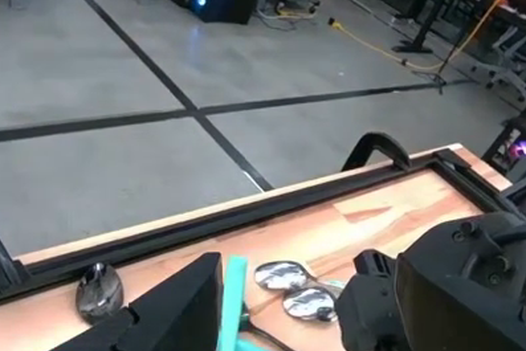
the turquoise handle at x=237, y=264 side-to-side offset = 4.4 cm left
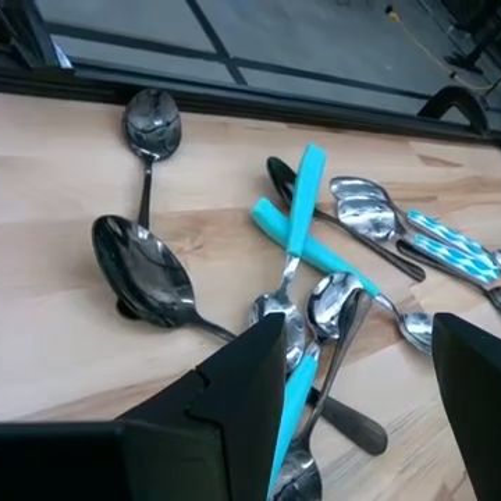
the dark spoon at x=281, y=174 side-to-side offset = 3.9 cm left
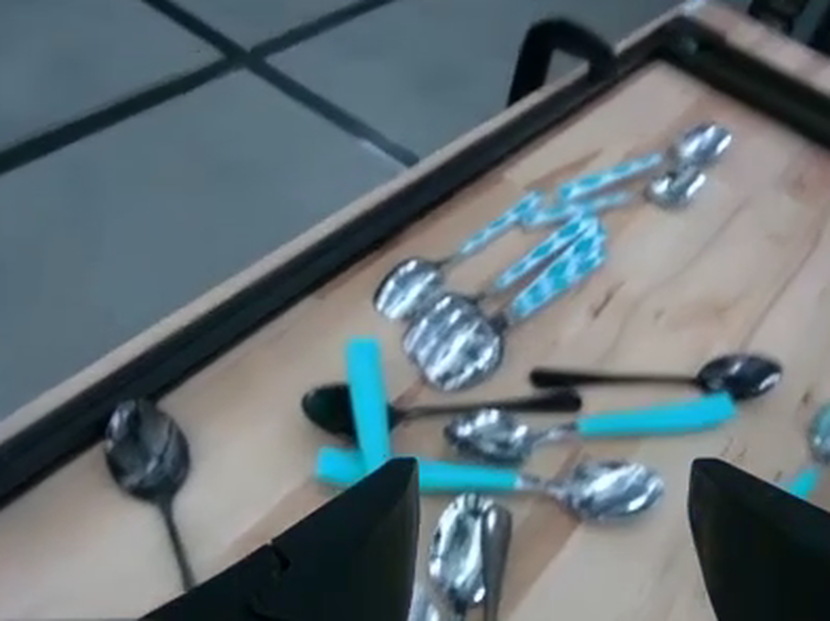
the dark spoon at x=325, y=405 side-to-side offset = 10.4 cm left
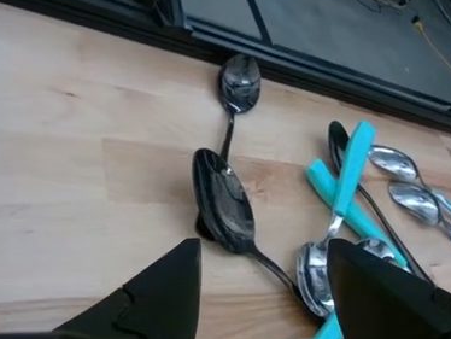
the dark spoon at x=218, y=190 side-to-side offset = 1.7 cm left
